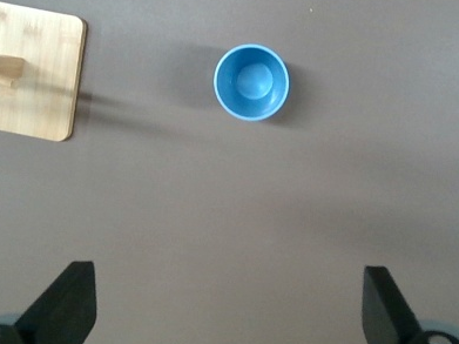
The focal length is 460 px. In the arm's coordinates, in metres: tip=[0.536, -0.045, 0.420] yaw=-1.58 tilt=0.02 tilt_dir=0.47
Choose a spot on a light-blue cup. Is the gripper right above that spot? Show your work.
Light-blue cup: at (250, 79)
Where the gripper would land: (253, 143)
Error right in the picture ≈ -0.002 m
Error up in the picture ≈ 0.082 m
Picture right, in the arm's axes = (cos(yaw), sin(yaw)) = (cos(-1.58), sin(-1.58)) = (-0.009, -1.000)
Picture up, in the arm's axes = (-sin(yaw), cos(yaw)) = (1.000, -0.009)
Move = error right × picture right + error up × picture up = -0.002 × (-0.009, -1.000) + 0.082 × (1.000, -0.009) = (0.082, 0.001) m
New position = tip + move = (0.536, -0.045) + (0.082, 0.001) = (0.618, -0.044) m
Distance to move = √(0.082² + 0.001²) = 0.082 m
Lined up (within 0.02 m)? 0.082 ≥ 0.02, so no
